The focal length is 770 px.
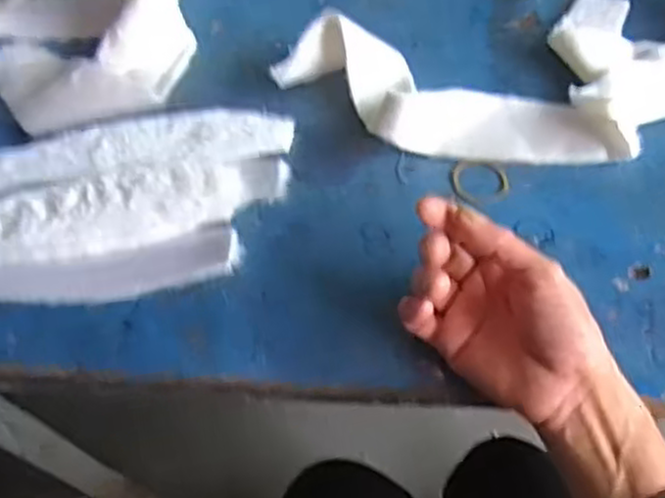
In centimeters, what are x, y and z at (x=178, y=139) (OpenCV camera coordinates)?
(-10.0, -7.4, 53.2)

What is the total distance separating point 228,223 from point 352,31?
6.23 inches

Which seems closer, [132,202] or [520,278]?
[520,278]

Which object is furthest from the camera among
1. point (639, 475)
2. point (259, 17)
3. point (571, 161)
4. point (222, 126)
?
point (259, 17)

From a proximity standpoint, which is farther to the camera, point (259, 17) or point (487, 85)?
point (259, 17)

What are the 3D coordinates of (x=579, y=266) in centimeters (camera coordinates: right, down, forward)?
(14.7, 1.1, 43.9)

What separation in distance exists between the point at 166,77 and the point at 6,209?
0.147 metres

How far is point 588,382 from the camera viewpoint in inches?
14.27

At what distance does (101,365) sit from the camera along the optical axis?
466 mm

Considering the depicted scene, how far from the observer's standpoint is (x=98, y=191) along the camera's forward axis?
51.2 cm

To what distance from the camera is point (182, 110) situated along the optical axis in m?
0.550

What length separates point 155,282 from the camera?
0.495 m

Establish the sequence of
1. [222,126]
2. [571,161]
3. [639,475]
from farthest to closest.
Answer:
1. [222,126]
2. [571,161]
3. [639,475]

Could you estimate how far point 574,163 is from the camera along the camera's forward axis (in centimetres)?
47.5

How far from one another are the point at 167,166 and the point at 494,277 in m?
0.228

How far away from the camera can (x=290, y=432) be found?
44.39 inches

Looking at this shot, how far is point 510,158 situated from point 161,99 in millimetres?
258

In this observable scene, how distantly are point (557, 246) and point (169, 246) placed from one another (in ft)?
0.786

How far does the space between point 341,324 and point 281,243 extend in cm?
6.7

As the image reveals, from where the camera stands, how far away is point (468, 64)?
21.72 inches

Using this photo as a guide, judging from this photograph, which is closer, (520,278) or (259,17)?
(520,278)

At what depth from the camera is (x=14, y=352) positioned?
1.571ft

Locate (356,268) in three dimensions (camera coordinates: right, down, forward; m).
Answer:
(0.016, 0.012, 0.471)
